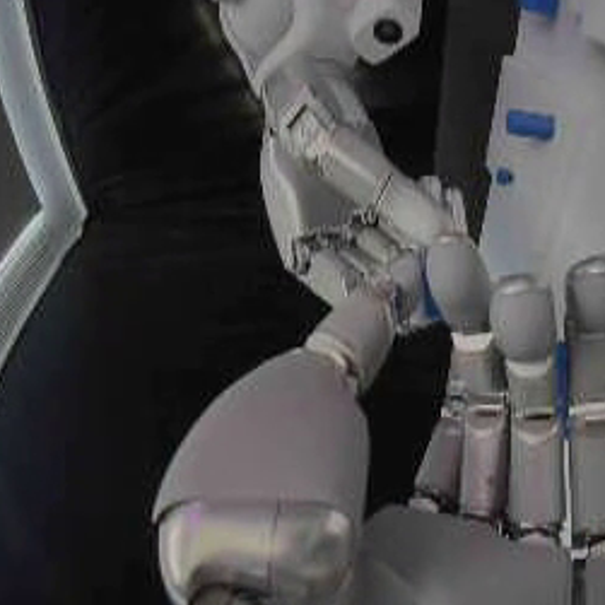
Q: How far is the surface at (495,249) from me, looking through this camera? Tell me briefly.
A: Approximately 337 millimeters.
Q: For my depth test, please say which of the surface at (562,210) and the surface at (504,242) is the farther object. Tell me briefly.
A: It's the surface at (504,242).
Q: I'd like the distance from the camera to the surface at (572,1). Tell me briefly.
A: Somewhere near 146 millimeters.
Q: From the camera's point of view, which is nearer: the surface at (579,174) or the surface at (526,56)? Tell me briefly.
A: Should be the surface at (579,174).
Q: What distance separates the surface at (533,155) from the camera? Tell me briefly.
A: 219 millimeters from the camera.
